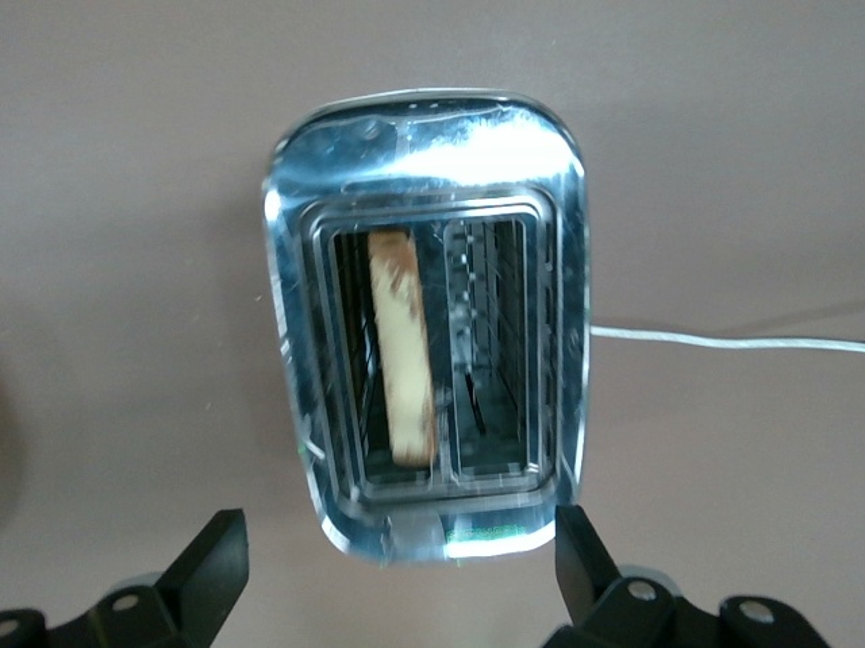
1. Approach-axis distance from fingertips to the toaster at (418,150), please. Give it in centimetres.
8 centimetres.
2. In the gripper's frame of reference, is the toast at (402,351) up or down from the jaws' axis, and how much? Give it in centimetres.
Up 4 centimetres.
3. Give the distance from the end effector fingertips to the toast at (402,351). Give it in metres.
0.10 metres.
